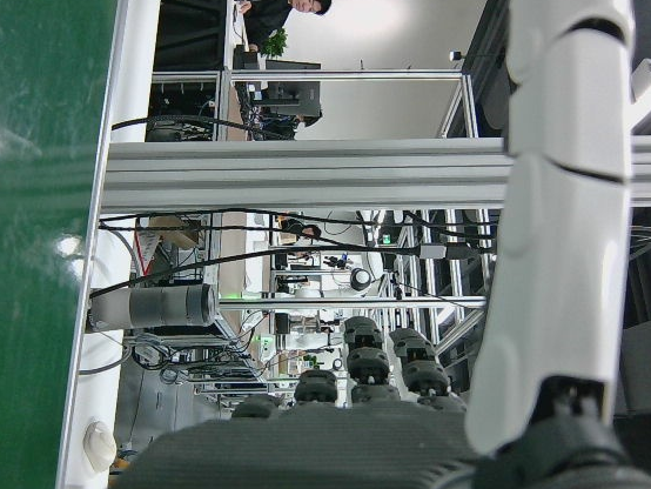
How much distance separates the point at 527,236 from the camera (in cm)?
7.9

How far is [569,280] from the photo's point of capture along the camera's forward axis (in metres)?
0.074

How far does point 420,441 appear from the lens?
0.090m

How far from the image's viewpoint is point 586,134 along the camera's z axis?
7.9cm

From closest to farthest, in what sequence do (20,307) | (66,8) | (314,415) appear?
(314,415)
(20,307)
(66,8)

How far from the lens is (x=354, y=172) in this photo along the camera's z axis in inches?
20.21

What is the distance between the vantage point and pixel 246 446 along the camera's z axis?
0.088 m

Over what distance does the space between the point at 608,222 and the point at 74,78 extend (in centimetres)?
30.7

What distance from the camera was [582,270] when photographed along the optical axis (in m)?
0.075

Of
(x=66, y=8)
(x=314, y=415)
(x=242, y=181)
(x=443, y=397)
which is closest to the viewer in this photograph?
(x=314, y=415)

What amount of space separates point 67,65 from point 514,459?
0.307 metres

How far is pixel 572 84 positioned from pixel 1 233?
23.3cm

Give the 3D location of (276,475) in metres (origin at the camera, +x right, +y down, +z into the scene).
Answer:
(-0.007, 0.034, 0.080)

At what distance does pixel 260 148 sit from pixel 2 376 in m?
0.329

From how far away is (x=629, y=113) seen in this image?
82 millimetres

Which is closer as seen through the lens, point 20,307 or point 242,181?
point 20,307

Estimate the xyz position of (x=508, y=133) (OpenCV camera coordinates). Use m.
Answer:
(0.030, -0.018, 0.091)

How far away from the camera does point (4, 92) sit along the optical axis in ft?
0.776

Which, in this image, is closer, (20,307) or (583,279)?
(583,279)

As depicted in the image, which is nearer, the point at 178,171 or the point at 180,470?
the point at 180,470

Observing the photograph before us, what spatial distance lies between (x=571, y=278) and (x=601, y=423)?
0.019 meters

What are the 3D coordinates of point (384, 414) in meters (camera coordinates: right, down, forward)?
(0.011, 0.031, 0.099)

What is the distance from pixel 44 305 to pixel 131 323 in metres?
0.713
